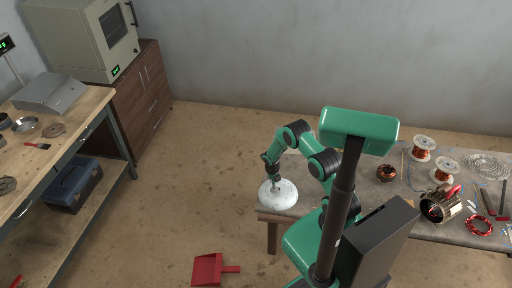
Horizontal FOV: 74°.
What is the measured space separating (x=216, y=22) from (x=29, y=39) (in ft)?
4.66

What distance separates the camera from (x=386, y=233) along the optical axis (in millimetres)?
983

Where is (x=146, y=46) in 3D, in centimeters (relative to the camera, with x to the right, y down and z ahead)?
(-95.4, -85.0, 294.5)

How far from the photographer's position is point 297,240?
1195mm

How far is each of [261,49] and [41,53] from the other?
173.7 centimetres

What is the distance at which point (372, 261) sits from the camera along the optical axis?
104.0cm

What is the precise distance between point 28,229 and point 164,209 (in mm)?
906

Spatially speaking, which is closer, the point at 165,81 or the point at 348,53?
the point at 348,53

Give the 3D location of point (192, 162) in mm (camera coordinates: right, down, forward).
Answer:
(-570, 166, 3035)

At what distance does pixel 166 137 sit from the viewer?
3281 mm

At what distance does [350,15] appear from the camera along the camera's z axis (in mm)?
2694

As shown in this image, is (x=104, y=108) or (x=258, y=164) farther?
(x=258, y=164)

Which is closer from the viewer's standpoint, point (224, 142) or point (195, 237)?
point (195, 237)

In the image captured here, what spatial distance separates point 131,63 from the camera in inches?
108.09

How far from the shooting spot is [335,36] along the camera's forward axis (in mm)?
2838

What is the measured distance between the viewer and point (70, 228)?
2.29m

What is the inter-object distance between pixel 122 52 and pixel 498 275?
10.087 ft

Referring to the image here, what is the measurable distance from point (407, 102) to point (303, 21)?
1234mm

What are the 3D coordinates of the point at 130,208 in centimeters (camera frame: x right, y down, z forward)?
(-99.9, 51.4, 269.2)

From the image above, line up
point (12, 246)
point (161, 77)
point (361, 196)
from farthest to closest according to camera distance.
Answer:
point (161, 77) > point (12, 246) > point (361, 196)

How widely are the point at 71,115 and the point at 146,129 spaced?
0.94m

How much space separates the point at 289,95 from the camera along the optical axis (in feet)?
10.99

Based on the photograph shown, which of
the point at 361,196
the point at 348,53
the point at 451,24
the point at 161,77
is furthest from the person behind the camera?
the point at 161,77
